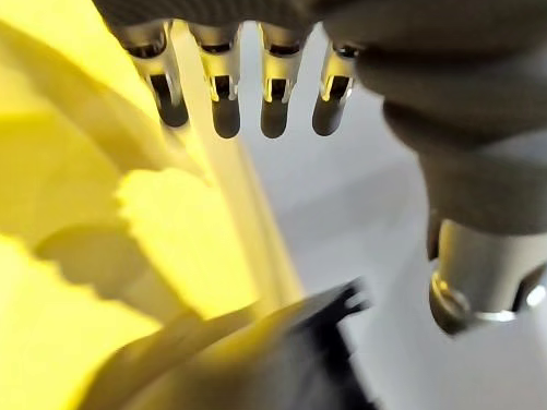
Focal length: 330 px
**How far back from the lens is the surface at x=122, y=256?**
14.9 centimeters.

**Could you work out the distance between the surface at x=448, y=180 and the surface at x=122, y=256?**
13.4 centimeters.

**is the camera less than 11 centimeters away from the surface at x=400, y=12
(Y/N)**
Y.

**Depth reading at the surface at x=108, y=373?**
12.0 centimeters.

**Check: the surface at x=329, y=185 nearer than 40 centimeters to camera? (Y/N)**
N.

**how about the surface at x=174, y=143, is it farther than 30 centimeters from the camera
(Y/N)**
N.

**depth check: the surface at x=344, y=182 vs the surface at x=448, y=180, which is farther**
The surface at x=344, y=182.

